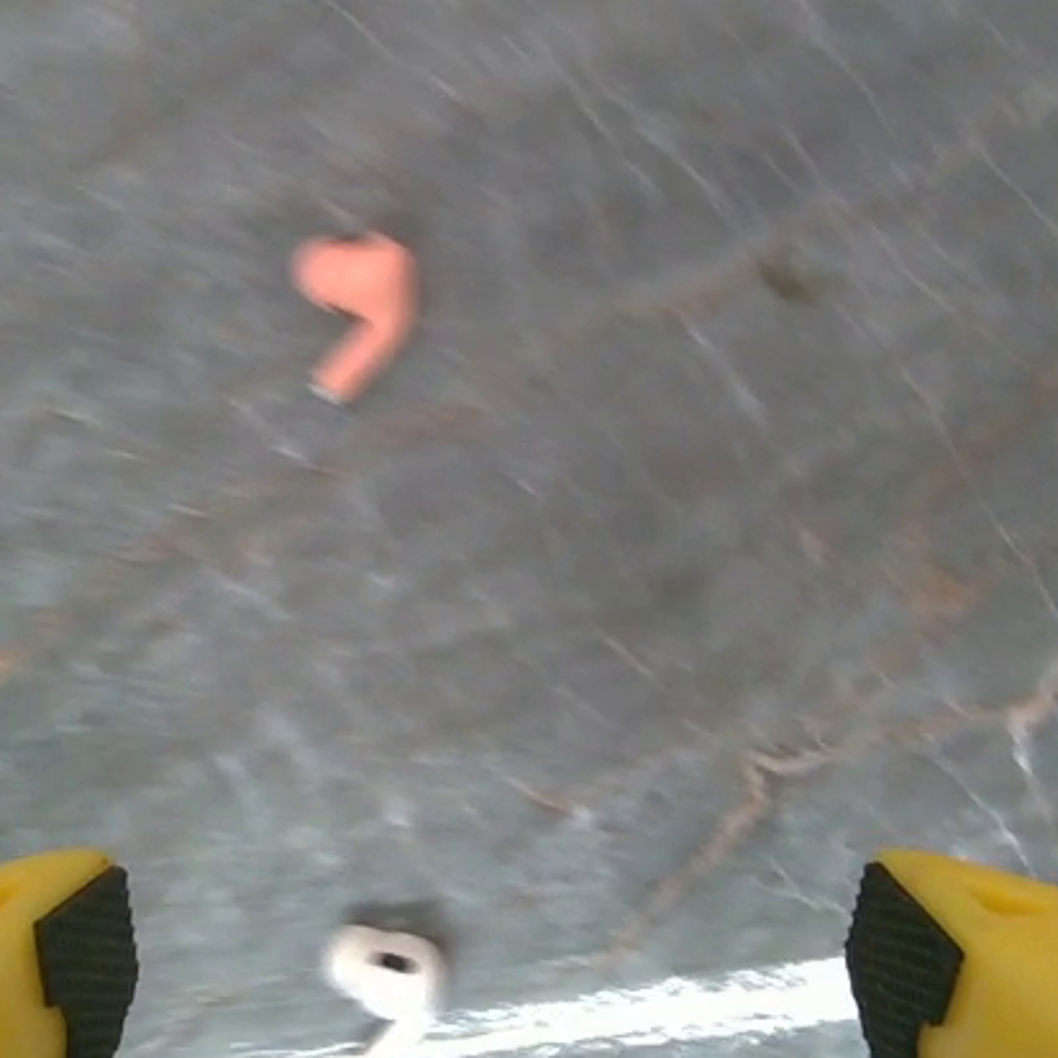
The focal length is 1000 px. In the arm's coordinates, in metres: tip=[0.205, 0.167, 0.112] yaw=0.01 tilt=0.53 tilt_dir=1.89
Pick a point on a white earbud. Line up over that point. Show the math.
White earbud: at (382, 984)
Spot straight below the gripper: (582, 729)
Gap right in the picture ~ -0.035 m
Gap up in the picture ~ -0.047 m
Picture right, in the arm's axes = (cos(yaw), sin(yaw)) = (cos(0.01), sin(0.01)) = (1.000, 0.010)
Picture up, in the arm's axes = (-sin(yaw), cos(yaw)) = (-0.010, 1.000)
Move = gap right * picture right + gap up * picture up = -0.035 * (1.000, 0.010) + (-0.047) * (-0.010, 1.000) = (-0.035, -0.047) m
Goal = tip + move = (0.205, 0.167) + (-0.035, -0.047) = (0.170, 0.120) m
Distance to move = sqrt((-0.035)**2 + (-0.047)**2) = 0.059 m
Lined up to begin with (within 0.02 m)? 0.059 >= 0.02, so no
